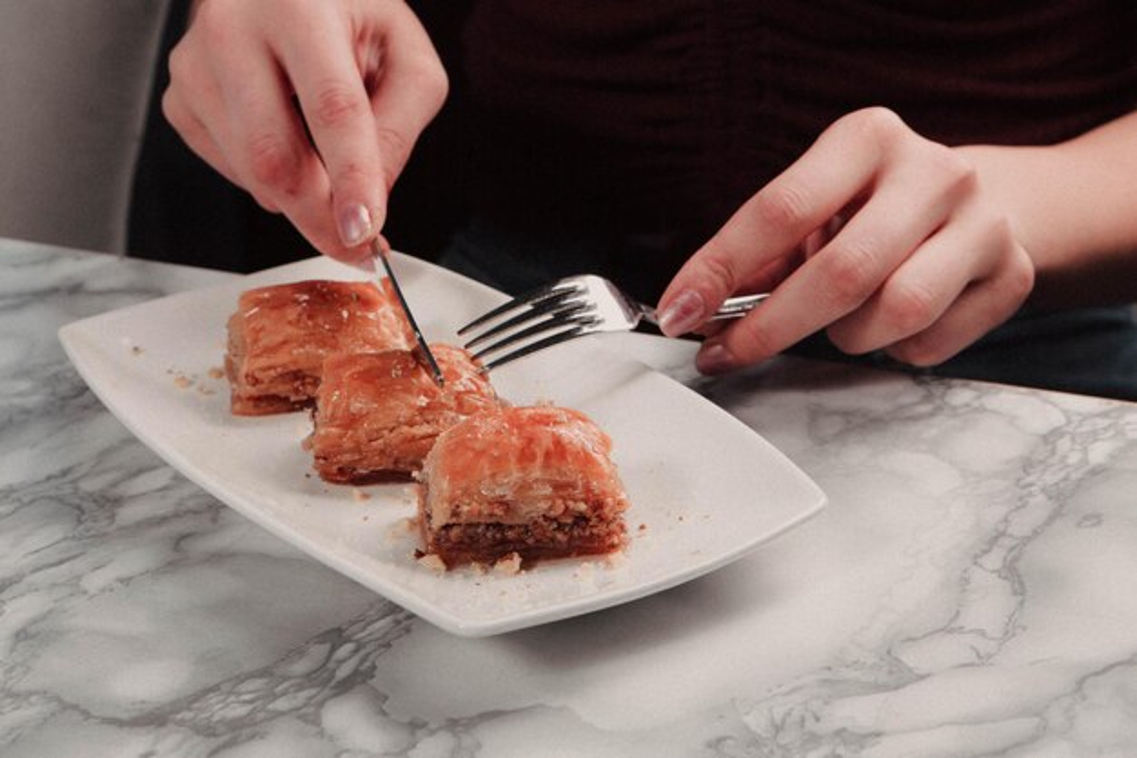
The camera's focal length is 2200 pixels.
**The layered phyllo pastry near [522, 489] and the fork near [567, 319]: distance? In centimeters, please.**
9.9 centimeters.

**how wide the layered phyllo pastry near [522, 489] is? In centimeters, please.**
5.1 centimeters.

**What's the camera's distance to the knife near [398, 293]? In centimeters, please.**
62.8 centimeters.

